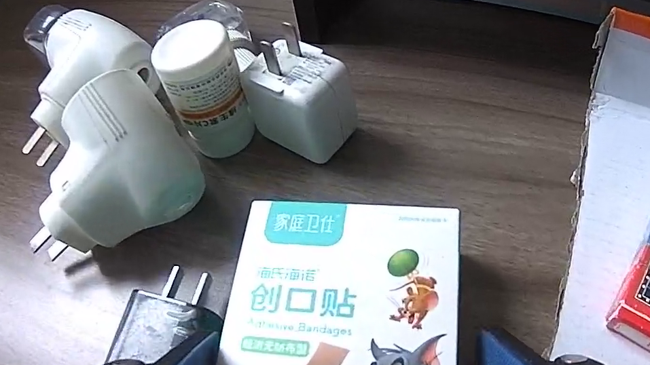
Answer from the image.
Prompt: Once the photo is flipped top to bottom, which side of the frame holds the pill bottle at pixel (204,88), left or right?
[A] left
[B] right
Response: A

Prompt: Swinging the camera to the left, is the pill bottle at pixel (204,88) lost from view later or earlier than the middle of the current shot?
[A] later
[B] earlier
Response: A

